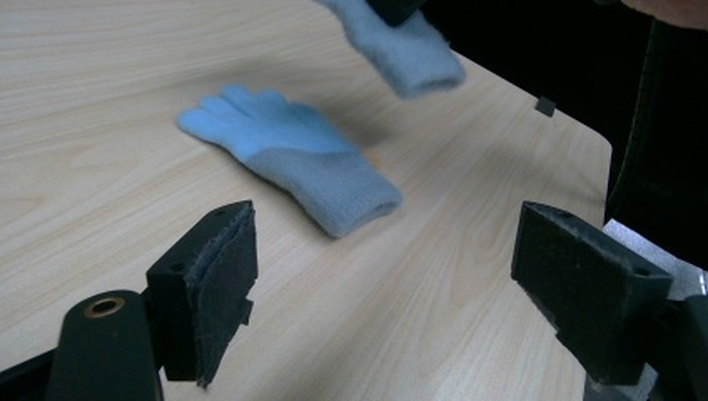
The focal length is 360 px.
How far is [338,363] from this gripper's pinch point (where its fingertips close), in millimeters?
66

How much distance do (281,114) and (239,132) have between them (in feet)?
0.130

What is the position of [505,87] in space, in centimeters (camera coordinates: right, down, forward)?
(17.9, -13.4, 42.9)

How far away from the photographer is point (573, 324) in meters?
0.079

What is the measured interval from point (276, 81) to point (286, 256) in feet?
0.535

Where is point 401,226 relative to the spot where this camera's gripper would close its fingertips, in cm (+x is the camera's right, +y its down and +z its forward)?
(1.8, 0.7, 9.5)

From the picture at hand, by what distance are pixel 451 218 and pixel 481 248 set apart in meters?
0.026

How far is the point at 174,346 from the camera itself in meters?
0.065

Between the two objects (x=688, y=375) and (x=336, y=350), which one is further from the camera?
(x=336, y=350)

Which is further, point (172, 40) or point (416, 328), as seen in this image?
point (172, 40)

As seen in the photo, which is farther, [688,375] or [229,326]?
[229,326]

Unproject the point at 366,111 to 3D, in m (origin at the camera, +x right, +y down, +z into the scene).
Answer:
(0.010, -0.072, 0.289)

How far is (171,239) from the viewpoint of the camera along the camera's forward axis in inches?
6.25

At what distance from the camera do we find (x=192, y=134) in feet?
0.682

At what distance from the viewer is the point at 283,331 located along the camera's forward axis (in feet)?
0.476

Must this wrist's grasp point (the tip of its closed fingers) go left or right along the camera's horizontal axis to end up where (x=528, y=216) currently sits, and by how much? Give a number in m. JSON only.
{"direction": "right", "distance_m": 0.035}

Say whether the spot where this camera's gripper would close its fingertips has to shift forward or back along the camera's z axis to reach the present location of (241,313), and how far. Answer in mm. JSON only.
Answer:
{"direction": "back", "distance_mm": 29}

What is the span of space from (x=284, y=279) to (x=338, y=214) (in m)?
0.039

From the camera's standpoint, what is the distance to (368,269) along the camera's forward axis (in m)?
0.180

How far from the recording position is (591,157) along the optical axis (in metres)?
0.363

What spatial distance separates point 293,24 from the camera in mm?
366

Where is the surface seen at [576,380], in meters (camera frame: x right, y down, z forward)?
(0.105, 0.085, 0.170)

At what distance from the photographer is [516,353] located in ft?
0.561

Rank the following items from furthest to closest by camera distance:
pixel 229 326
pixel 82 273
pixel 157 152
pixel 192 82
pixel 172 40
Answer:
pixel 172 40
pixel 192 82
pixel 157 152
pixel 82 273
pixel 229 326

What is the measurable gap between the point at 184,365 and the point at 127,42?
0.268 m

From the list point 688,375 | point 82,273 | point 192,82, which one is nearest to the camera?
point 688,375

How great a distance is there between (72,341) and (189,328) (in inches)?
0.65
